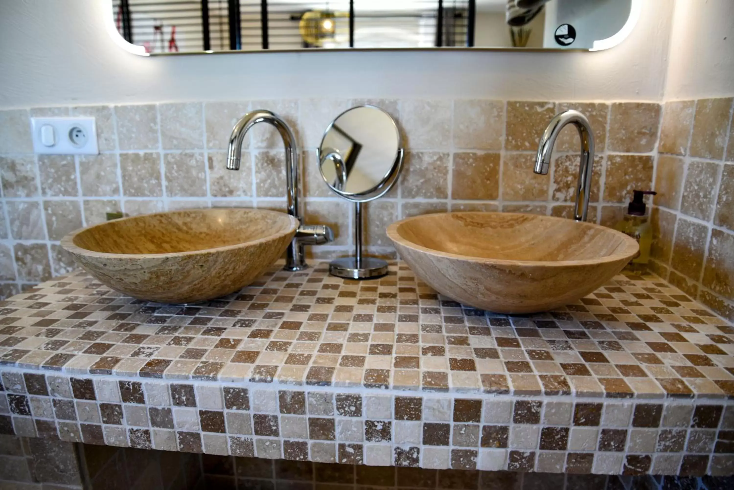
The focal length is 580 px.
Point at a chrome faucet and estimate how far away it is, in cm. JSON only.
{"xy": [290, 180], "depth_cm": 117.8}
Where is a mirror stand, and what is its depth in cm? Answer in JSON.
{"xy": [360, 174], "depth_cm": 117.4}
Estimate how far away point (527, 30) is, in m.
1.137
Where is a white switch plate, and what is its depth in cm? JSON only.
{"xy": [64, 136], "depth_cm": 124.6}
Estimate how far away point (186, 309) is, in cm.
98.8
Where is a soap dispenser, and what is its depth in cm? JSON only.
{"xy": [638, 225], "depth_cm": 115.8}
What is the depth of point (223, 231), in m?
1.193
